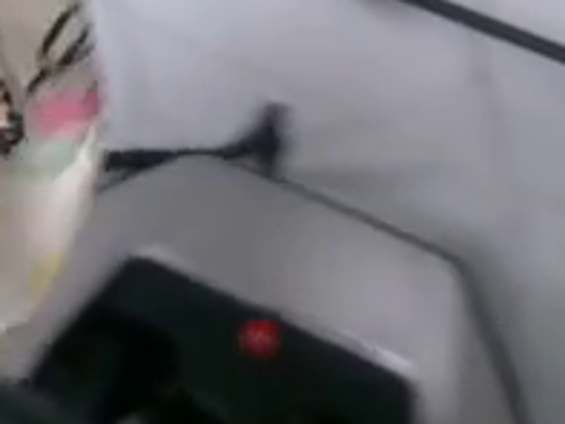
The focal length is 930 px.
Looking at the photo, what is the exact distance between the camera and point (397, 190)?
1031 mm

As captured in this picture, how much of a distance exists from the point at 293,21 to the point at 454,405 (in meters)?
0.54

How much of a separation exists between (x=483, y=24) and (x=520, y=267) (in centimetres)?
28.1

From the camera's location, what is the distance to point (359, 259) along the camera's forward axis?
0.75 metres

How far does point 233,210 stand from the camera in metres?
0.77

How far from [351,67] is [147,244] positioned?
0.40 meters

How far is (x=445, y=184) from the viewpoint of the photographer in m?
1.02

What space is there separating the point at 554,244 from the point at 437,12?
0.30 m

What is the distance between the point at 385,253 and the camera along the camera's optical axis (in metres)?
0.75

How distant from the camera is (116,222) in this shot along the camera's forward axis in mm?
781

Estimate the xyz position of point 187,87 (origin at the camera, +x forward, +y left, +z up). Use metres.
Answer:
(1.081, 0.114, 0.148)

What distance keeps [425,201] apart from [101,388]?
431 mm

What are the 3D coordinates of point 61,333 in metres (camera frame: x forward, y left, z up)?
(0.772, 0.185, -0.100)

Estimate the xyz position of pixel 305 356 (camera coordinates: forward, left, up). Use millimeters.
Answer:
(744, -17, -114)

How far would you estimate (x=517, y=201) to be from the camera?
1.01 metres

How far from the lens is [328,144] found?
41.33 inches

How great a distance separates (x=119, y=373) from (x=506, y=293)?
0.44 meters

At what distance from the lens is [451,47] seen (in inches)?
41.37
